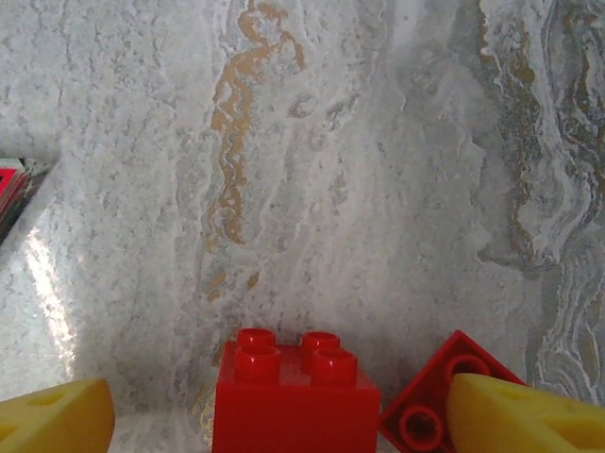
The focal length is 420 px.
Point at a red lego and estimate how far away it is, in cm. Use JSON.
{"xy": [298, 412], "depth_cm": 7.9}
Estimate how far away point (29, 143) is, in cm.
10.4
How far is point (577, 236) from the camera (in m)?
0.115
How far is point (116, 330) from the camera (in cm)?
10.7
